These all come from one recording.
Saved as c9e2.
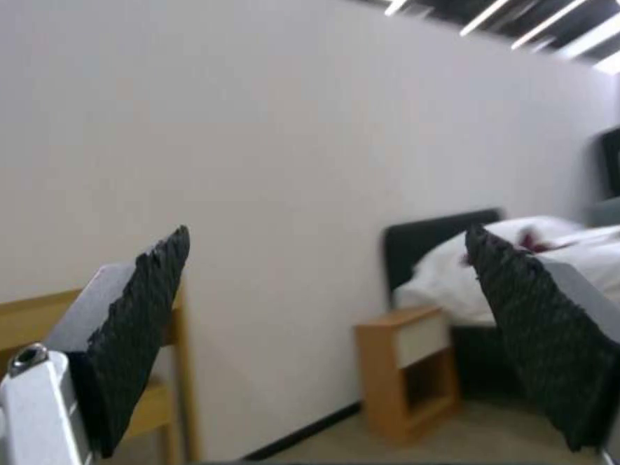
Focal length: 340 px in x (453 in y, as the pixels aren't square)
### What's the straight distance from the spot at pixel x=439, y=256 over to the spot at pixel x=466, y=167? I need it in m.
Roughly 1.06m.

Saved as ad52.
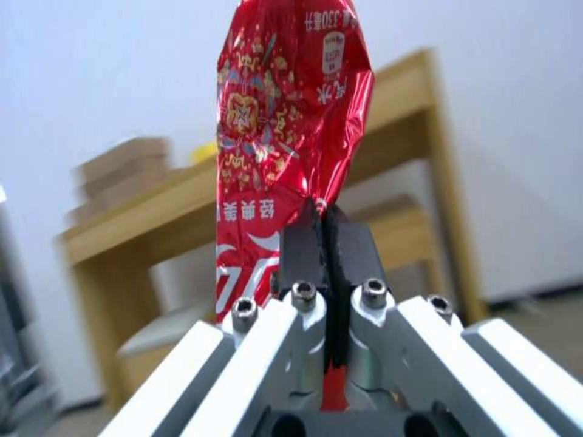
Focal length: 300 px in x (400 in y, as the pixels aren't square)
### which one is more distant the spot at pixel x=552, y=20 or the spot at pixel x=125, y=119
The spot at pixel x=125, y=119.

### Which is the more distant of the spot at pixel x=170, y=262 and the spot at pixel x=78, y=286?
The spot at pixel x=170, y=262.

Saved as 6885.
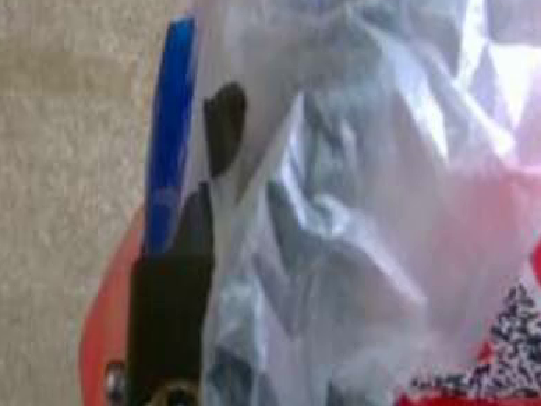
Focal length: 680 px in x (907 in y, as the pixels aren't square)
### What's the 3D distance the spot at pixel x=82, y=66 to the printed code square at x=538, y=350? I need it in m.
Roughly 0.49m.

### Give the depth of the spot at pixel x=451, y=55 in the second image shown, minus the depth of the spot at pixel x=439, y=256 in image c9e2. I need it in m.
-0.91m.

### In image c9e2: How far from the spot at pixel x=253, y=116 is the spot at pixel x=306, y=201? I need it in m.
Roughly 0.47m.

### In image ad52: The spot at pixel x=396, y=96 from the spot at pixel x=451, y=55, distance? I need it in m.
Roughly 0.56m.

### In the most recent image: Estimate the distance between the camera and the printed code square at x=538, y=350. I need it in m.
Roughly 0.15m.

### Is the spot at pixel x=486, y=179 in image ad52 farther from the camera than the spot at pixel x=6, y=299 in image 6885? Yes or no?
Yes.

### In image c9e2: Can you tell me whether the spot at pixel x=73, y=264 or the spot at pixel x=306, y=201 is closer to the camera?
The spot at pixel x=73, y=264.

